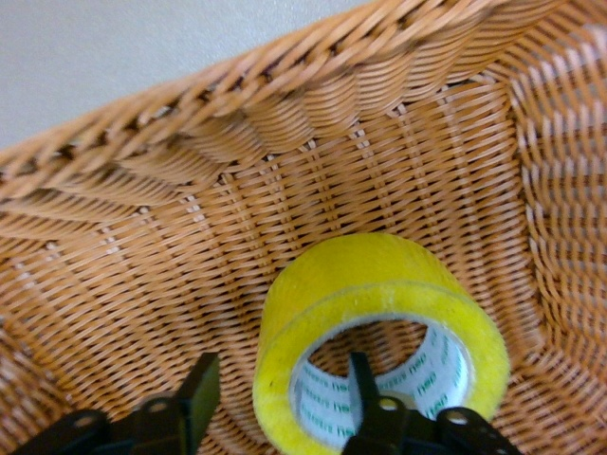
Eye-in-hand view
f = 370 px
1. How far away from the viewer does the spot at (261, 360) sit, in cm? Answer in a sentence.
Along the camera's viewing axis, the spot at (261, 360) is 14.9 centimeters out.
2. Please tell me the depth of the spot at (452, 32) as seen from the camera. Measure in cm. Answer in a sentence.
Along the camera's viewing axis, the spot at (452, 32) is 12.4 centimeters out.
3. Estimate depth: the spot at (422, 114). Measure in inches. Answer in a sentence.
The camera sees the spot at (422, 114) at a depth of 6.6 inches.
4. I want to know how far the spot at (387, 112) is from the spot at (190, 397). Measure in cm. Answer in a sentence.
The spot at (387, 112) and the spot at (190, 397) sit about 14.1 centimeters from each other.
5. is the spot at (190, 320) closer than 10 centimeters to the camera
no
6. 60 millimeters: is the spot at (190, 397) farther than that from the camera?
yes
